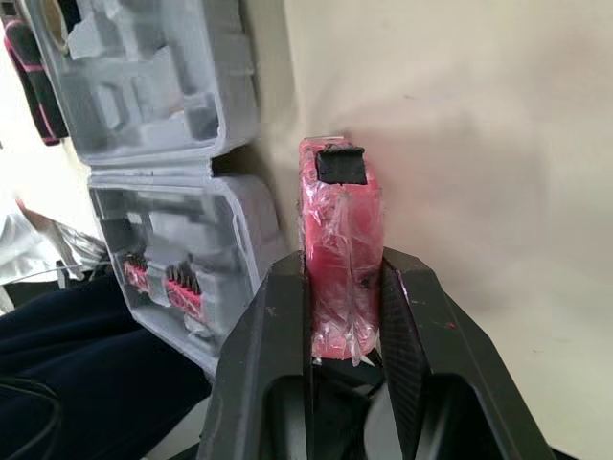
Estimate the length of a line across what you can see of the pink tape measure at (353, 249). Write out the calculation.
Actual span: about 1.7 cm
Edges: (306, 253), (383, 248)
Apparent span = sqrt((383 - 306)^2 + (253 - 248)^2) = 77 px
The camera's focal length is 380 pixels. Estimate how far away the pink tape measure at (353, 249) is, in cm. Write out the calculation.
Distance from the camera = focal length * actual span / apparent span = 380 * 1.7 / 77 = 8.4 cm
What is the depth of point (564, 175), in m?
0.08
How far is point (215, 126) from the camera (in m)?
0.16
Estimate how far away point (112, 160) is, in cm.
25.9
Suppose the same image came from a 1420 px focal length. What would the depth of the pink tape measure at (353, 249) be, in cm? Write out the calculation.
Distance from the camera = focal length * actual span / apparent span = 1420 * 1.7 / 77 = 31.4 cm
